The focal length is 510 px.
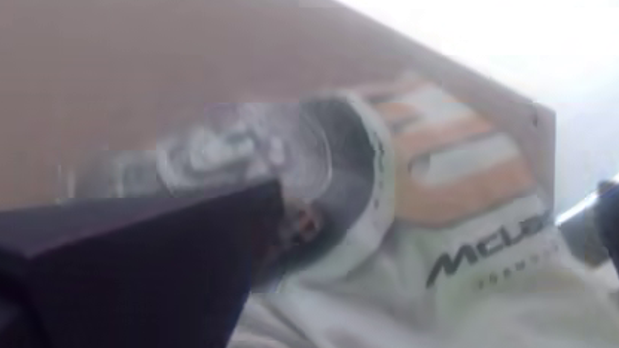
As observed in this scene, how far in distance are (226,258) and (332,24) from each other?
0.294 meters

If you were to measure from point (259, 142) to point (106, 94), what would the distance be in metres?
0.109

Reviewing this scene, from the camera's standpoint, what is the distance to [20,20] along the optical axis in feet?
0.920

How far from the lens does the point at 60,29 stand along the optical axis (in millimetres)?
288

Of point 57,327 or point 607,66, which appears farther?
point 607,66

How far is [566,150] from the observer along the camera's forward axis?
0.681m

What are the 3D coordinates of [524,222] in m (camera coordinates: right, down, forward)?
(0.086, 0.022, 0.196)

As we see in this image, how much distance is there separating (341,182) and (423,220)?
0.039 metres

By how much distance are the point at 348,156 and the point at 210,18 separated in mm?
162

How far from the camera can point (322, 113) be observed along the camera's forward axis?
0.241m

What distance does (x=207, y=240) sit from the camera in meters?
0.084

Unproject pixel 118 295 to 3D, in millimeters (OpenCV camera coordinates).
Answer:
(-25, 16, 62)

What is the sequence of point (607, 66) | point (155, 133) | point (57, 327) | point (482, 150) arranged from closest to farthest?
point (57, 327) < point (482, 150) < point (155, 133) < point (607, 66)

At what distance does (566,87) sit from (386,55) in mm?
351

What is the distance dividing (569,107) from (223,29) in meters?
0.491

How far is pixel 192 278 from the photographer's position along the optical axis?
8.0 centimetres

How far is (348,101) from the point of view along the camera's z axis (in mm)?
239

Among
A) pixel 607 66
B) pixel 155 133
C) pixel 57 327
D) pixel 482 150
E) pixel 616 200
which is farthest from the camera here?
pixel 607 66

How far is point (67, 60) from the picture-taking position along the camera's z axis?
0.921 feet

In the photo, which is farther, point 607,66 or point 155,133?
point 607,66

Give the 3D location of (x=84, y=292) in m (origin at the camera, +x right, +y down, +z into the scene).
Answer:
(-0.027, 0.015, 0.056)

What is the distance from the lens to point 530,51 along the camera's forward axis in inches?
21.89
